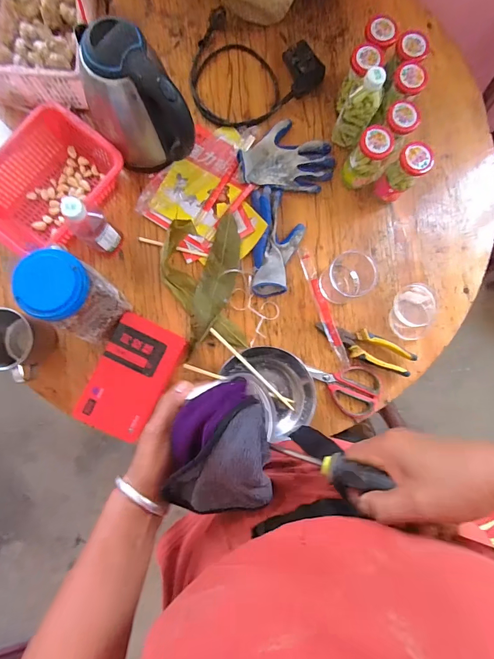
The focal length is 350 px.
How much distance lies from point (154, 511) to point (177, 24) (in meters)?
0.890

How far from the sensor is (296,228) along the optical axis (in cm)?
69.3

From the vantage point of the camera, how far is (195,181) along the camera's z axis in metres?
0.696

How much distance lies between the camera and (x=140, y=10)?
71.4 centimetres

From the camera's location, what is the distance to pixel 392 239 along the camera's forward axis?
713 millimetres

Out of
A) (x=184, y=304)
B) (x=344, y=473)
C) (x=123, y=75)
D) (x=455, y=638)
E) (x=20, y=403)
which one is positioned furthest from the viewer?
(x=20, y=403)

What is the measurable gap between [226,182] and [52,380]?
0.513 metres

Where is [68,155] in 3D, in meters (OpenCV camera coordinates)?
(-0.351, -0.342, 0.686)

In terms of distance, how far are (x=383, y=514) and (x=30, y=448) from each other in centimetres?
133.3

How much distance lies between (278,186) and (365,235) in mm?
202

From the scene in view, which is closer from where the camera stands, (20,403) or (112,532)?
(112,532)

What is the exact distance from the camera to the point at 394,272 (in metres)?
0.706

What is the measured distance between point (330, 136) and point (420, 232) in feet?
0.893

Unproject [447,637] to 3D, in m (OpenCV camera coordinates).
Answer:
(0.095, 0.147, 0.165)

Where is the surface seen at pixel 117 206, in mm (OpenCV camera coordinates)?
(-257, -243, 687)

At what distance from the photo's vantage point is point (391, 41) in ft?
2.015

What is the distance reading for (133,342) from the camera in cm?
60.7

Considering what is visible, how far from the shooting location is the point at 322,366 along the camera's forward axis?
2.251 feet

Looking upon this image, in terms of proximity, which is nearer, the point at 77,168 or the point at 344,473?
the point at 344,473

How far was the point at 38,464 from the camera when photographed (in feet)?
4.098

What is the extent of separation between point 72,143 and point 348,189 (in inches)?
21.78

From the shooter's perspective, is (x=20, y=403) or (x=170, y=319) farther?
(x=20, y=403)

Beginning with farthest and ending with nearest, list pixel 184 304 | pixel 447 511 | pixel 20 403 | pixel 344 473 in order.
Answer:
pixel 20 403 → pixel 184 304 → pixel 344 473 → pixel 447 511
